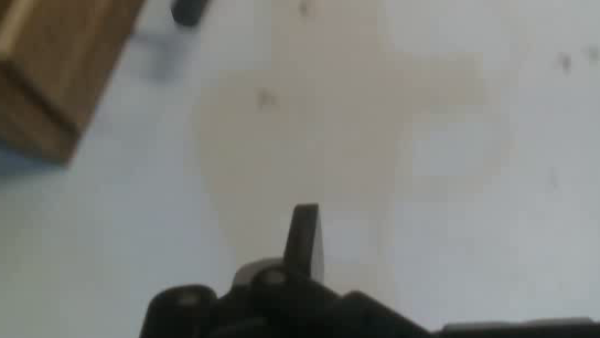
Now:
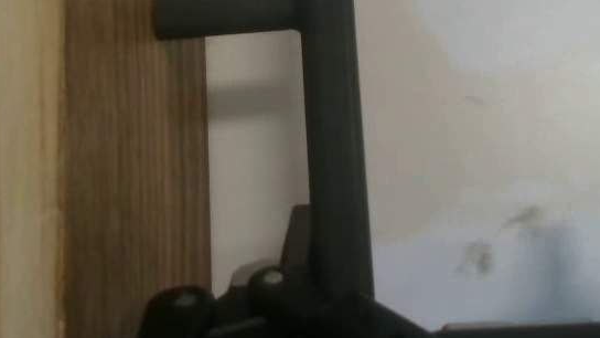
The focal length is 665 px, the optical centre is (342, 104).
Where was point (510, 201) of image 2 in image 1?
[585, 38]
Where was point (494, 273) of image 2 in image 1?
[566, 66]
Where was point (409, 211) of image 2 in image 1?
[533, 25]
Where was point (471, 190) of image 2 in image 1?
[567, 27]
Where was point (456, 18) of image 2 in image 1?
out of view
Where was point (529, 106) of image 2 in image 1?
out of view
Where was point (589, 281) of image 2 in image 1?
out of view
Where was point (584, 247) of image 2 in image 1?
out of view
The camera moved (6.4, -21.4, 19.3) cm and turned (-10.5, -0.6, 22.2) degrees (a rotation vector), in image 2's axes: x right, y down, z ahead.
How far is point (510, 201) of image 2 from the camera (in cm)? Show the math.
In image 1: (585, 38)
Lens distortion: small
Corrected for the turn = (585, 38) rotated by (10.5, 0.6, -22.2) degrees = (535, -181)
Parallax in y = -181 − 201 = -382 px
Pixels from centre = -181 − 104 = -285 px
Depth = (focal length × move down − pixels from centre × move ahead) ÷ parallax = (665 × (-21.4) − (-285) × 19.3) ÷ (-382) = (-14231 − (-5500.5)) ÷ (-382) = -8730.5 ÷ (-382) = 22.9 cm
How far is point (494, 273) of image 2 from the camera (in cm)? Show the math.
In image 1: (566, 66)
Lens distortion: small
Corrected for the turn = (566, 66) rotated by (10.5, 0.6, -22.2) degrees = (526, -144)
Parallax in y = -144 − 273 = -417 px
Pixels from centre = -144 − 104 = -248 px
Depth = (focal length × move down − pixels from centre × move ahead) ÷ parallax = (665 × (-21.4) − (-248) × 19.3) ÷ (-417) = (-14231 − (-4786.4)) ÷ (-417) = -9444.6 ÷ (-417) = 22.6 cm
